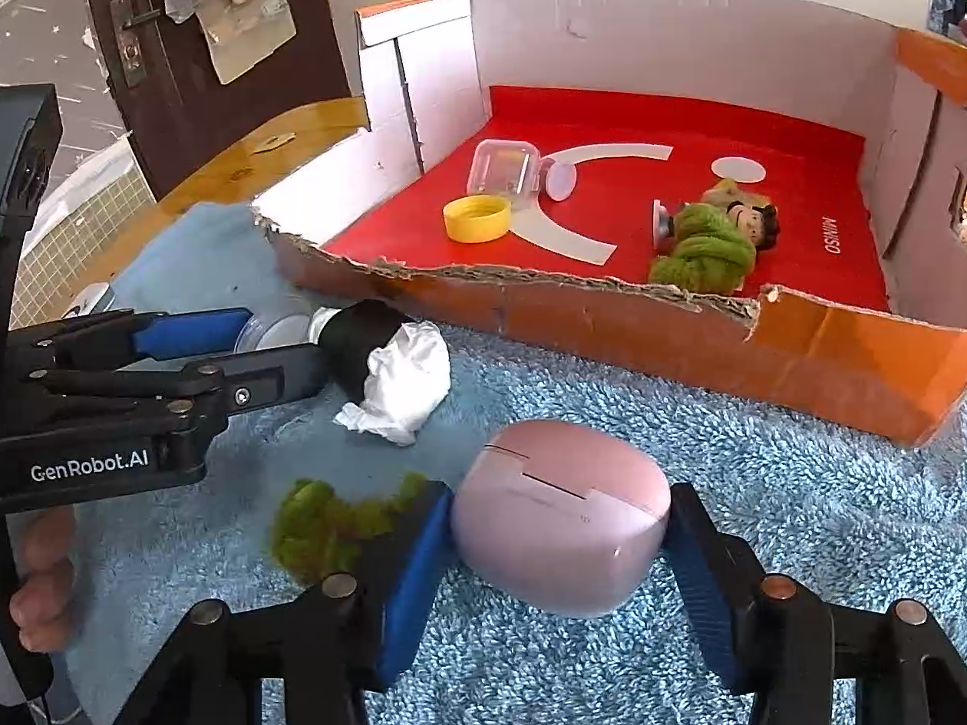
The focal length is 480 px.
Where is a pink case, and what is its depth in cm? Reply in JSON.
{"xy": [563, 540], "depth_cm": 9.6}
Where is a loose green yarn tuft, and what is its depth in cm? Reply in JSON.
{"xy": [321, 525], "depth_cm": 11.3}
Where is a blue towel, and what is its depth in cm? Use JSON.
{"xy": [905, 513], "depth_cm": 10.9}
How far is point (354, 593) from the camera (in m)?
0.070
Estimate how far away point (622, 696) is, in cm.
9.3
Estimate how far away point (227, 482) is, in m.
0.138
